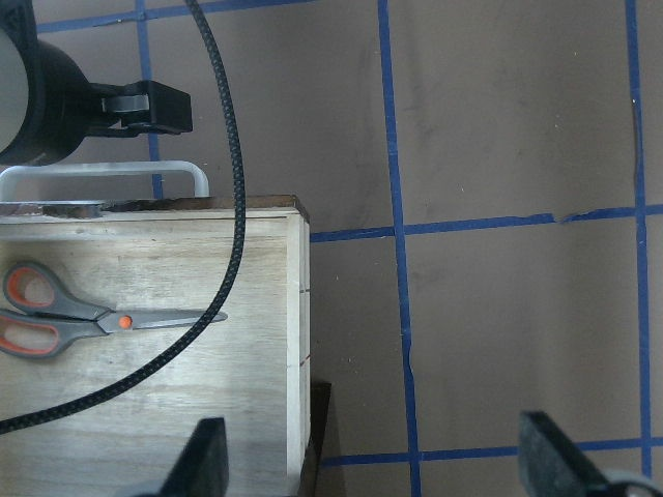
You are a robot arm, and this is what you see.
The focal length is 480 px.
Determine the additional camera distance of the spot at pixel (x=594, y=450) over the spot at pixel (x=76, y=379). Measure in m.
0.102 m farther.
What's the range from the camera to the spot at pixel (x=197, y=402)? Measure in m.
0.386 m.
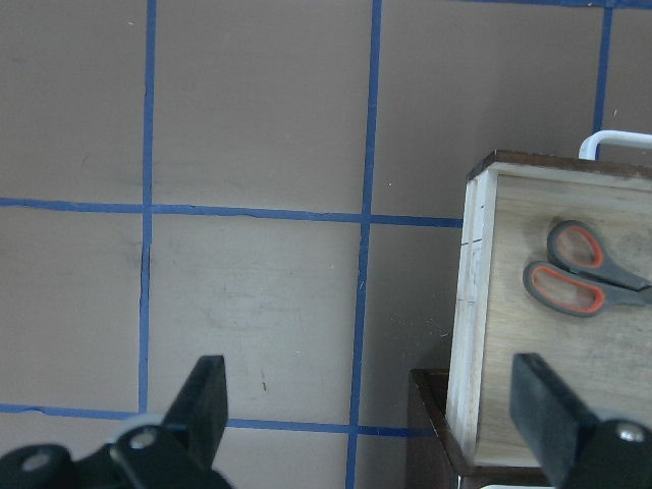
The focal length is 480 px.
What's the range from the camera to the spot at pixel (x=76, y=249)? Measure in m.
0.526 m.
